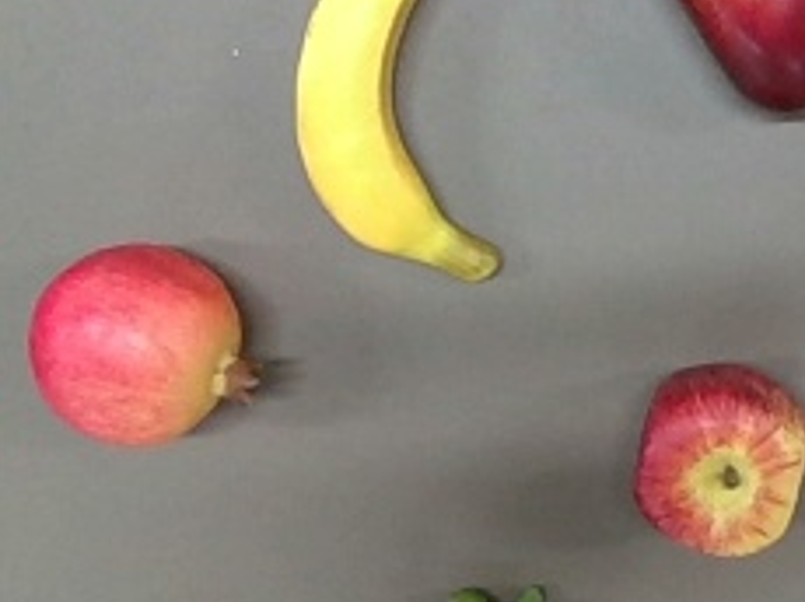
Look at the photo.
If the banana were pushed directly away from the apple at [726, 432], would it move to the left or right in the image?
left

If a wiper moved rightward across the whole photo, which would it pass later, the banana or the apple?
the apple

